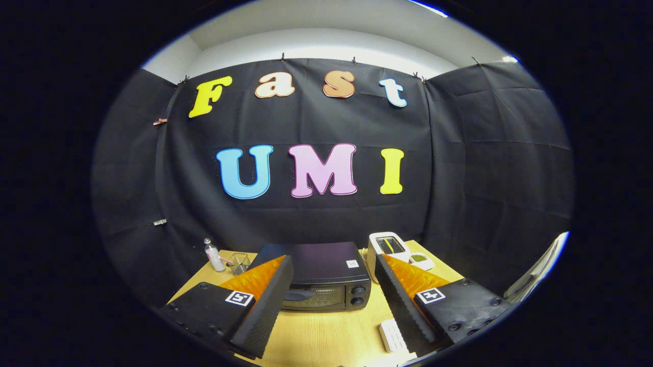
<question>depth check: the toaster oven at pixel (324,277) beyond the white toaster at pixel (387,246)?</question>
<answer>No.</answer>
<question>How far apart, point to point, are the white toaster at pixel (387,246) and the toaster oven at pixel (324,277)?</question>
<answer>28.6 cm.</answer>
<question>Where along the depth axis is the spot at (348,70), counting from the camera?</question>
<answer>85.9 cm.</answer>
<question>Report the depth value at the spot at (287,216).</question>
<answer>89.8 cm.</answer>
<question>Which object has the greater depth, the small white dish at pixel (421,260) or the spot at (264,103)?</question>
<answer>The spot at (264,103).</answer>
